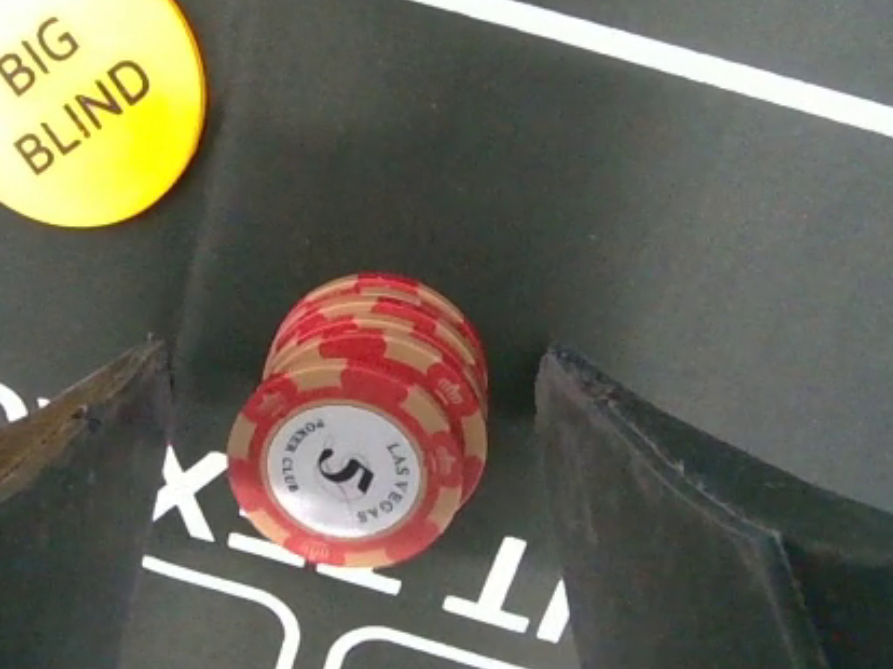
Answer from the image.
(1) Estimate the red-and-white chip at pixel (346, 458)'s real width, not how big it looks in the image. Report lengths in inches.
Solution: ~1.5in
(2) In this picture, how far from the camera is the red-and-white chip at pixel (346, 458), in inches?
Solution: ~5.5in
